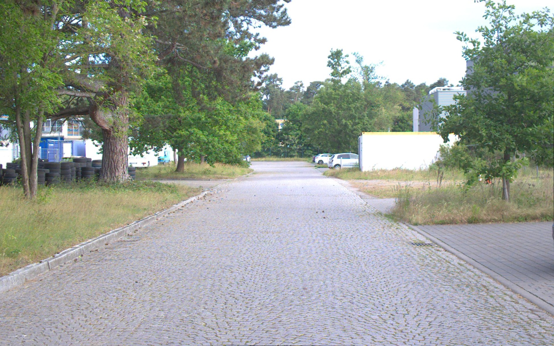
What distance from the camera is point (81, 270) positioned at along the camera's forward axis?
45.5ft

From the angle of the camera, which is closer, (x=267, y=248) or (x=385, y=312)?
(x=385, y=312)

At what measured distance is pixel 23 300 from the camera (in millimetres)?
11071

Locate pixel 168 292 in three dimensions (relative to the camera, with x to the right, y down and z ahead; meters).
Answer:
(-1.19, 1.37, 11.09)

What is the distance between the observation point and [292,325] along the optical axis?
346 inches

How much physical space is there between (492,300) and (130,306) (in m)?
3.96

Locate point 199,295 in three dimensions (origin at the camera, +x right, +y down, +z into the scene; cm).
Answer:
(-83, 137, 1082)

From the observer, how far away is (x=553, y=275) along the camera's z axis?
13.3m

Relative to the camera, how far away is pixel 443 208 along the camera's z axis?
76.2 feet

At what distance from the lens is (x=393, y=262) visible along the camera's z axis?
14.6 meters

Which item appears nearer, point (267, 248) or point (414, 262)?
point (414, 262)

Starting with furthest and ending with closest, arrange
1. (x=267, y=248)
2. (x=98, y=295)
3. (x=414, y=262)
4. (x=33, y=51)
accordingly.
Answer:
(x=33, y=51) > (x=267, y=248) > (x=414, y=262) > (x=98, y=295)

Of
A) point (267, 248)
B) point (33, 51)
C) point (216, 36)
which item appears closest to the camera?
point (267, 248)

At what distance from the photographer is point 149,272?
43.1ft

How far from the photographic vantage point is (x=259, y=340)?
26.7 ft

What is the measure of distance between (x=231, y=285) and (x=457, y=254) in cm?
604

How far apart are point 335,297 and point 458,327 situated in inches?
76.5

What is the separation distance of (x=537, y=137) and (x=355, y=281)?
12.4 metres

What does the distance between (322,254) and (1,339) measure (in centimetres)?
751

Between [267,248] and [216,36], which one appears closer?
[267,248]

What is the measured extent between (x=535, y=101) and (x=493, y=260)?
9.40 meters

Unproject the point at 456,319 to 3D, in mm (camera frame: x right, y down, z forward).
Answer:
(1724, 1427, 9432)

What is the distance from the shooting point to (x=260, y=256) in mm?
14957
